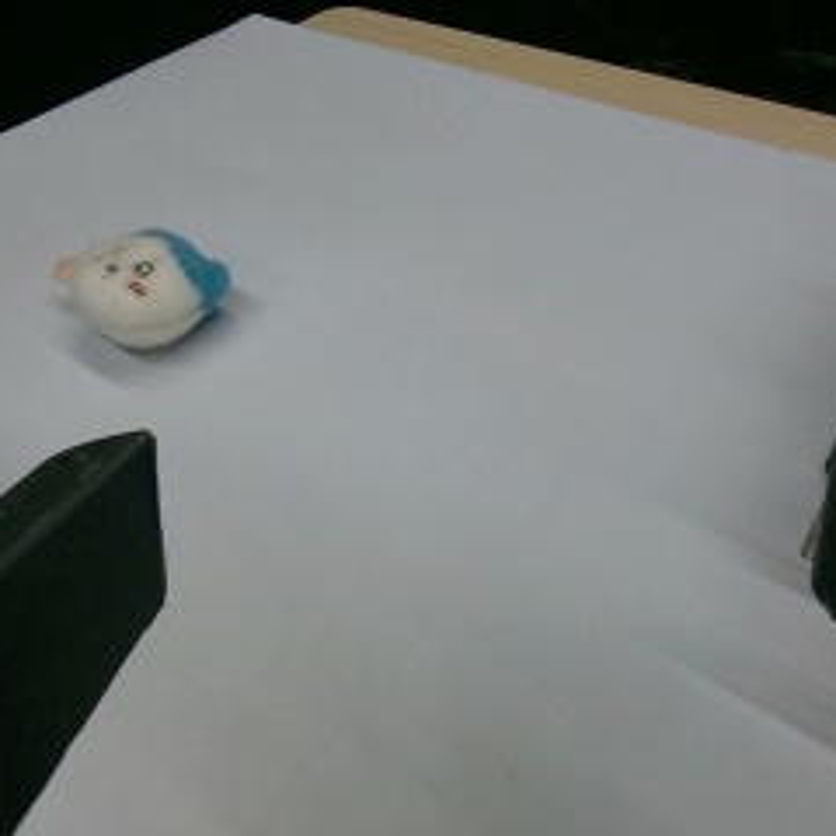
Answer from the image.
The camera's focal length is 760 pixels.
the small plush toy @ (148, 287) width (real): 0.051 metres
